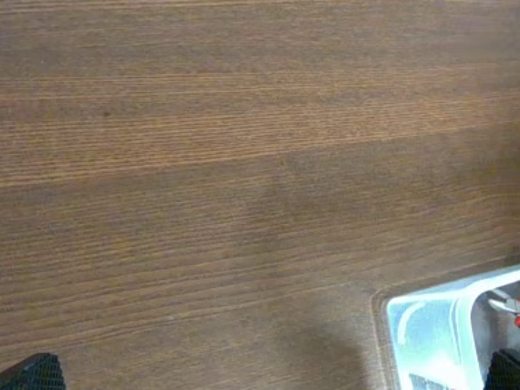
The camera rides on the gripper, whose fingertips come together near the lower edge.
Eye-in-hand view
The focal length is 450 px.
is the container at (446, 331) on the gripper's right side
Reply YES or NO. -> YES.
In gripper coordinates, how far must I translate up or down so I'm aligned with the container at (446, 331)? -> It's 10.2 cm down in the gripper's frame.
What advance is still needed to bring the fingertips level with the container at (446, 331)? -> Around 13.5 cm forward.
